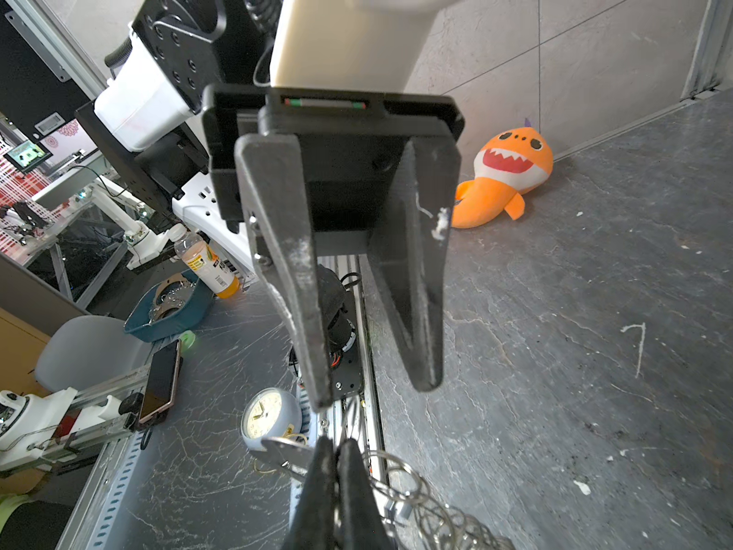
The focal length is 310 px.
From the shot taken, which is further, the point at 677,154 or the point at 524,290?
the point at 677,154

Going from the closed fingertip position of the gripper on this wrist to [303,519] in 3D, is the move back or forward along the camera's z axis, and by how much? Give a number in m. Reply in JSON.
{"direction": "back", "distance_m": 0.031}

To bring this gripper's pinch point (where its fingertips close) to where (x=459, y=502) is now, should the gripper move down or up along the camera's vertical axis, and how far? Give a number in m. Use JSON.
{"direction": "down", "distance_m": 0.177}

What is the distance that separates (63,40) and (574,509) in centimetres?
90.8

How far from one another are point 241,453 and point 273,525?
119 mm

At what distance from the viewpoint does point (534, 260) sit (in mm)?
504

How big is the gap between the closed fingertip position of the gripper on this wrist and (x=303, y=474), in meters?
0.374

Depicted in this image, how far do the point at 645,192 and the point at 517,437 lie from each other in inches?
16.35

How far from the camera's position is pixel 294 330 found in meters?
0.104

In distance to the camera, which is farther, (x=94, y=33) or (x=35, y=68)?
(x=35, y=68)

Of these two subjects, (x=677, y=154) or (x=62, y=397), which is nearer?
(x=677, y=154)

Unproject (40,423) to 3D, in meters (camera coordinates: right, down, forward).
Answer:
(-0.731, 0.312, 0.622)

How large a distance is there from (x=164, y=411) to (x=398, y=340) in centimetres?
63.7

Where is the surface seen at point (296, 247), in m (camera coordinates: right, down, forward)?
(-0.022, -0.008, 0.093)

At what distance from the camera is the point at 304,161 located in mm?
111

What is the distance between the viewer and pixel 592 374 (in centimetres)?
37.6

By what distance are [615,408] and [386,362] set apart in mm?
266

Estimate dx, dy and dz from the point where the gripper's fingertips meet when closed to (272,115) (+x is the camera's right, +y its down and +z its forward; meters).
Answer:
(-0.023, -0.102, 0.009)

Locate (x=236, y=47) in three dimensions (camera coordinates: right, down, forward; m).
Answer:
(-0.076, -0.124, 0.173)

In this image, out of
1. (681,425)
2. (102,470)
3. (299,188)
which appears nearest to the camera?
(299,188)

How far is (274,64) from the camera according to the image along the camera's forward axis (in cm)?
11.1

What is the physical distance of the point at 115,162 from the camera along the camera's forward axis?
33.3 centimetres

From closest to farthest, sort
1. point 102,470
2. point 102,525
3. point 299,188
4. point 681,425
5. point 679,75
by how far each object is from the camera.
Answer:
point 299,188
point 681,425
point 102,525
point 102,470
point 679,75

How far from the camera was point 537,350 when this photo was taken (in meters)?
0.414

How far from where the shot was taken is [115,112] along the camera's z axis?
0.291 m

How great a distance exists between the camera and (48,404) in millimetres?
654

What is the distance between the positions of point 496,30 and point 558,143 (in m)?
0.268
